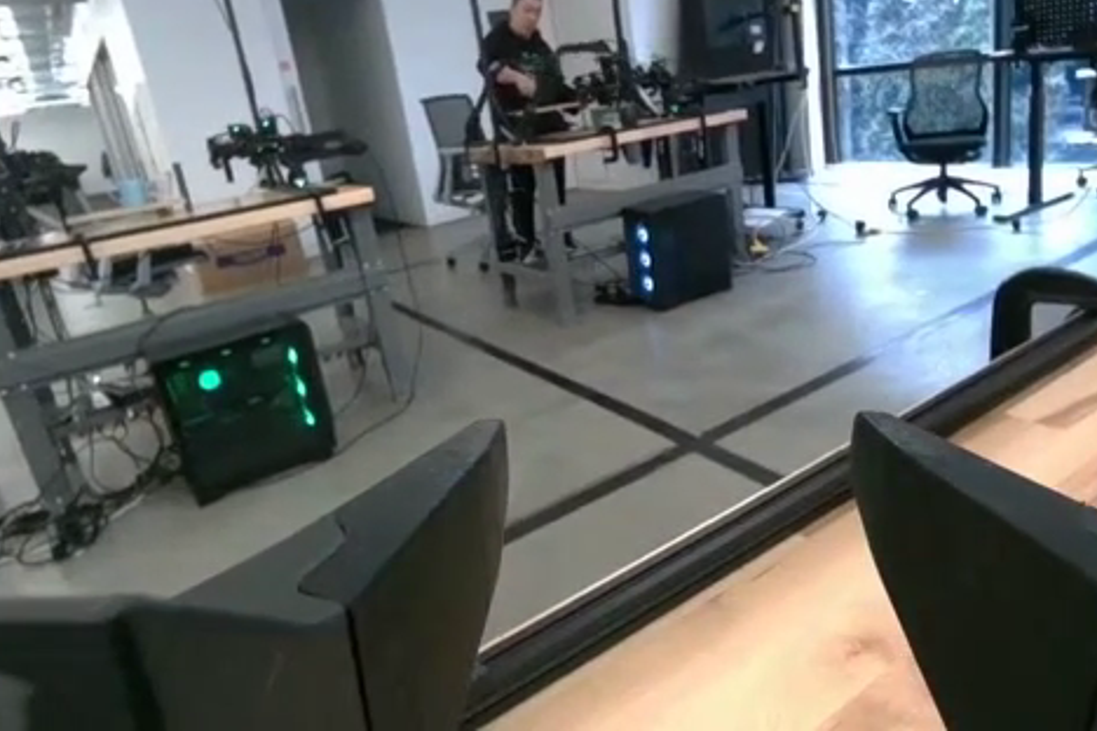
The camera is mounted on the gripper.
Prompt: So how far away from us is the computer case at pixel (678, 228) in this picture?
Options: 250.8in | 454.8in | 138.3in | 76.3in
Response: 138.3in

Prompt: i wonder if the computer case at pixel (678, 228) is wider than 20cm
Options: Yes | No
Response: Yes

